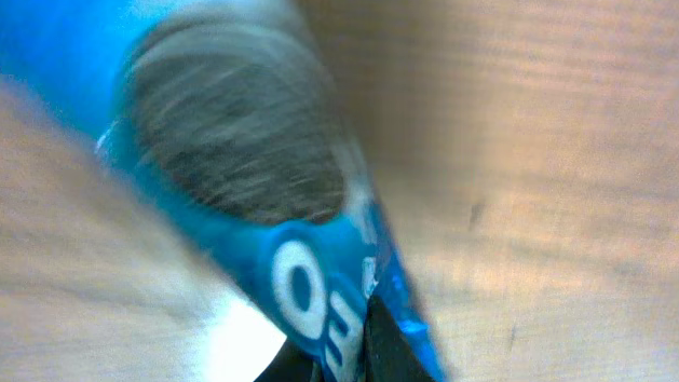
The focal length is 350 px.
In this image, the depth of the spot at x=73, y=295 is roughly 112 mm.
Between the spot at x=84, y=217 and the spot at x=640, y=160, the one closer to the camera is the spot at x=84, y=217.
The spot at x=515, y=104 and the spot at x=330, y=39 sit about 73 mm from each other.
The picture puts the spot at x=330, y=39 at a depth of 116 mm.
